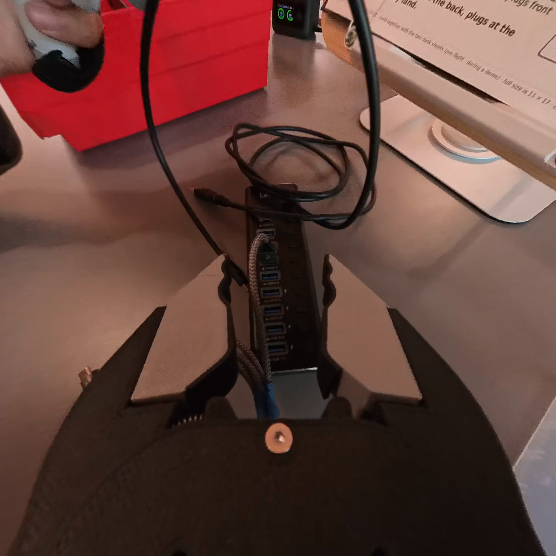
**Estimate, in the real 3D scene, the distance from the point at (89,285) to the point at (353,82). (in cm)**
43.4 cm

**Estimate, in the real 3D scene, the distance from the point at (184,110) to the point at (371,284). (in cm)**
31.4 cm

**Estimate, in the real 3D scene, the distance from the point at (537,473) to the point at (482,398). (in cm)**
4.4 cm

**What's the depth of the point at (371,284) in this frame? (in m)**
0.200 m

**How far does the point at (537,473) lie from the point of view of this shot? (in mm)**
142 mm

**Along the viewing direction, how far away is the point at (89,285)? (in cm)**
20.1 cm

